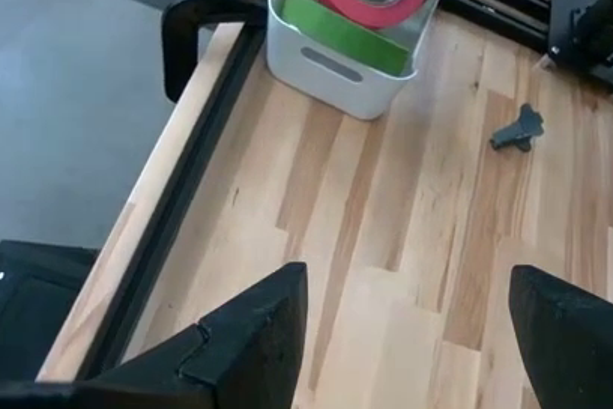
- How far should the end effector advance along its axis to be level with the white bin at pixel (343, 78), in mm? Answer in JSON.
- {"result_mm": 359}
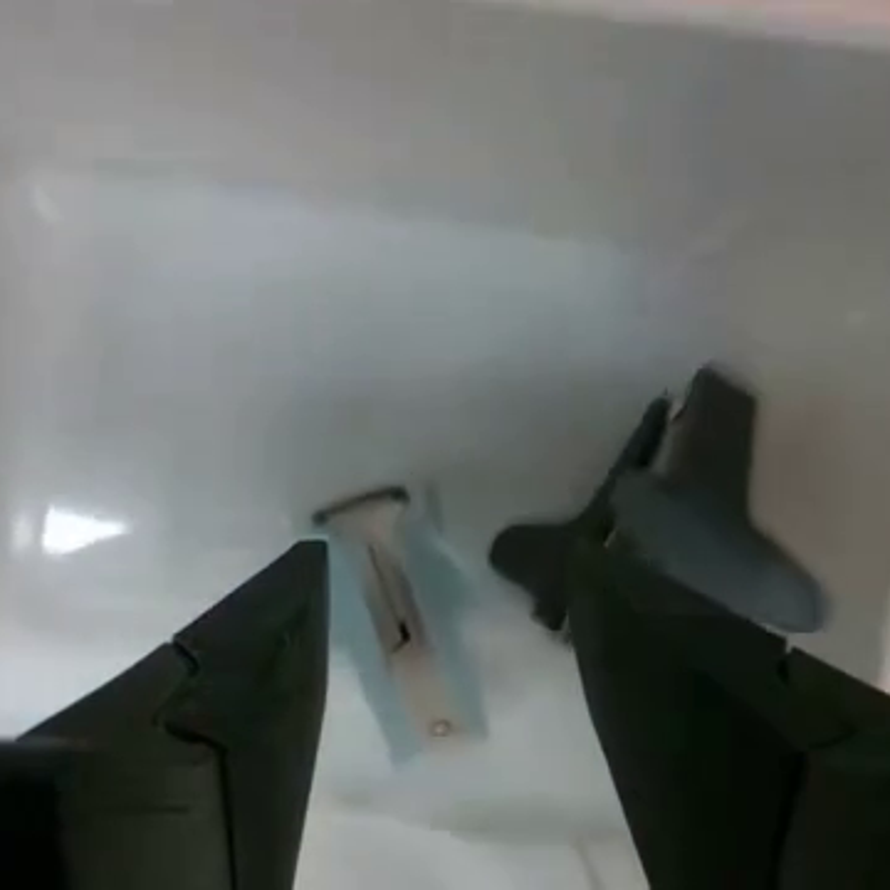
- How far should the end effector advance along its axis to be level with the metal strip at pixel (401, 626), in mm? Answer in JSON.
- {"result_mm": 52}
